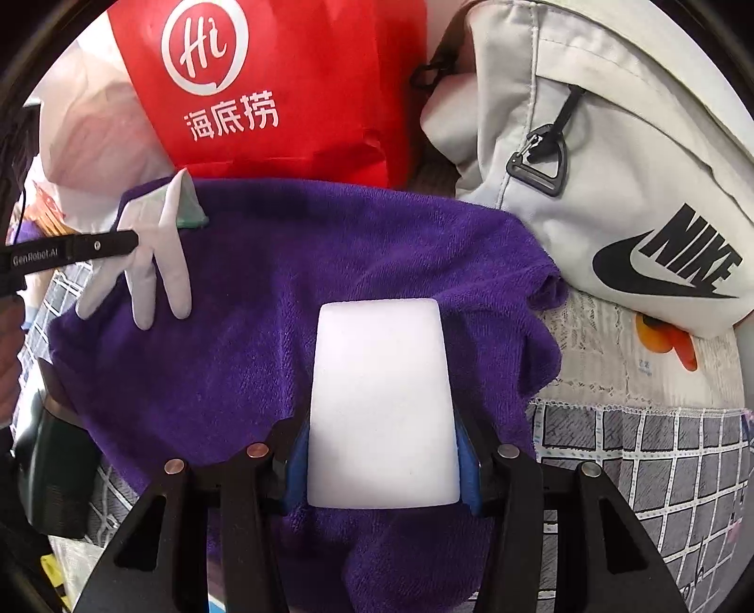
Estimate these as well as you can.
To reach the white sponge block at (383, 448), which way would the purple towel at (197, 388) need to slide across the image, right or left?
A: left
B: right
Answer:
B
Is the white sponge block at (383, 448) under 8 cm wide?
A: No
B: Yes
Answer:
B
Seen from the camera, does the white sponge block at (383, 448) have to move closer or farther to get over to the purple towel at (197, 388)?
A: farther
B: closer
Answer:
A
